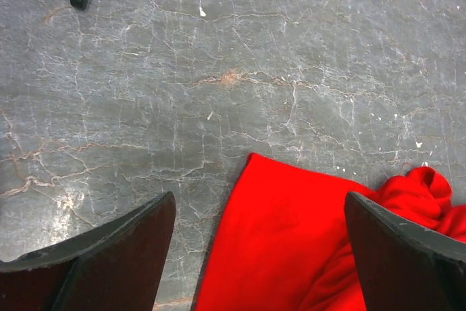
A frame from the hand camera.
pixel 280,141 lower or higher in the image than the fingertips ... Higher
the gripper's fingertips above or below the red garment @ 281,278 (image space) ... Above
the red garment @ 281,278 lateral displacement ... Right 1.6 cm
